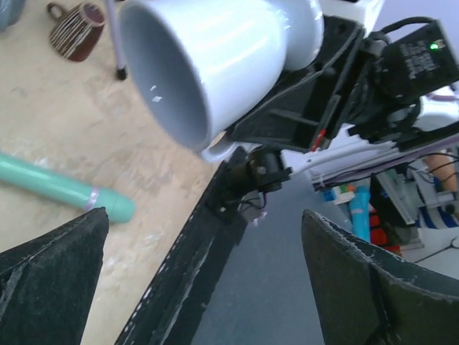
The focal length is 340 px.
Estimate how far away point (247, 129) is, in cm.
22.2
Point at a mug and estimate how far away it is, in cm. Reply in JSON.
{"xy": [76, 30], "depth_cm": 51.0}
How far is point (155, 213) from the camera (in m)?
0.577
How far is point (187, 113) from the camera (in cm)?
20.1
